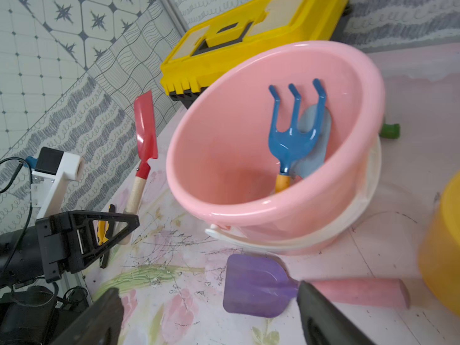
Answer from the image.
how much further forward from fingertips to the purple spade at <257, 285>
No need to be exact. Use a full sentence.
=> Along where the gripper points, the separation between its tips and the purple spade at <257, 285> is 14 cm.
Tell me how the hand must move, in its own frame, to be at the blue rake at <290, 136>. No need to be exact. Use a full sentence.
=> To touch the blue rake at <290, 136>, the robot must shift its gripper 11 cm right, 1 cm up and 21 cm forward.
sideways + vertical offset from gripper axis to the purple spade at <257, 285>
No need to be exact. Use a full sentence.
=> The alignment correction needed for the purple spade at <257, 285> in the gripper's frame is 7 cm right and 17 cm down.
